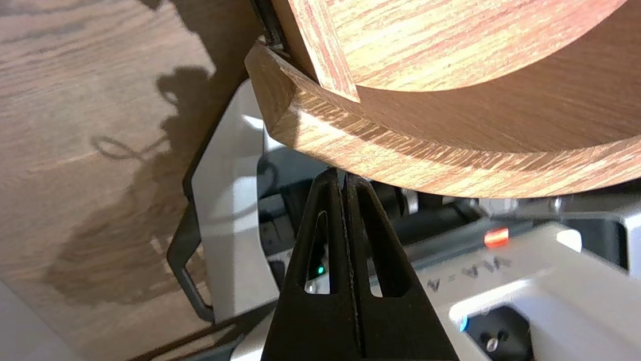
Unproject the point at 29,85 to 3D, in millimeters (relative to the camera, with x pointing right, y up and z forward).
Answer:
(-521, 170, 653)

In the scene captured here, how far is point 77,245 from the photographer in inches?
31.12

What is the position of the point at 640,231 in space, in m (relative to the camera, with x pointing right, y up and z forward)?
(0.257, -0.041, 0.302)

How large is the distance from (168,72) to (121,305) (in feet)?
1.86

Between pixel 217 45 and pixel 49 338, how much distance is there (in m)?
0.79

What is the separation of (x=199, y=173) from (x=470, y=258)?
356 mm

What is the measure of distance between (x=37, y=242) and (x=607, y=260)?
0.96 metres

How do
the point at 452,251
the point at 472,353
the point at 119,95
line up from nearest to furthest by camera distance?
the point at 472,353 → the point at 452,251 → the point at 119,95

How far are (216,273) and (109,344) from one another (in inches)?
22.42

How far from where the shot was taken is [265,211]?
22.59 inches

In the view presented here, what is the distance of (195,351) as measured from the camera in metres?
0.28

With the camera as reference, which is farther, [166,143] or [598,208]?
[166,143]

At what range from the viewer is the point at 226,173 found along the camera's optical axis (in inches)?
19.76

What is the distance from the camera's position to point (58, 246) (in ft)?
2.56

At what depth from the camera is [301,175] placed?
53.1 centimetres

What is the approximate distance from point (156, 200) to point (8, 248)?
322 millimetres

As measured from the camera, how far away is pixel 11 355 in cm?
75.0

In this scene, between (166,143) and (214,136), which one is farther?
(166,143)

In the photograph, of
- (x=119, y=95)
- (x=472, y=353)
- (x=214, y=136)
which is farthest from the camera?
(x=119, y=95)

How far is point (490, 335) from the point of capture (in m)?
0.34

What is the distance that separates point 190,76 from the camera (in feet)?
2.33

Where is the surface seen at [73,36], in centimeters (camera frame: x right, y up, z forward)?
(-42.9, 25.0, 64.1)

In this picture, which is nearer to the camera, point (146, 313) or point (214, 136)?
point (214, 136)
